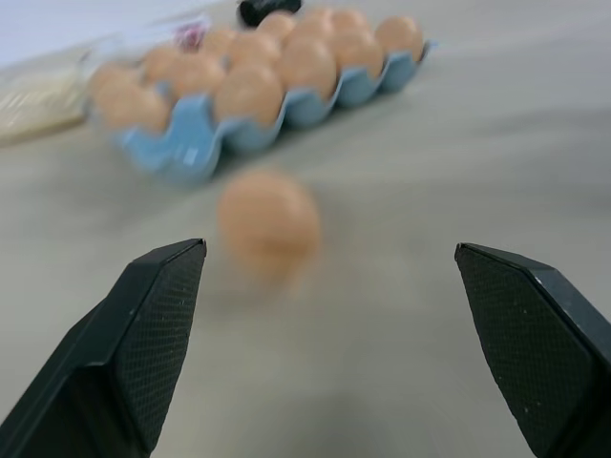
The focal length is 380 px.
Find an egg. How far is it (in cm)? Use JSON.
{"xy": [251, 93], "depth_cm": 20.4}
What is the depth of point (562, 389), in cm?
6.4
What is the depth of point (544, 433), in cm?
6.7
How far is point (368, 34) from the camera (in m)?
0.242
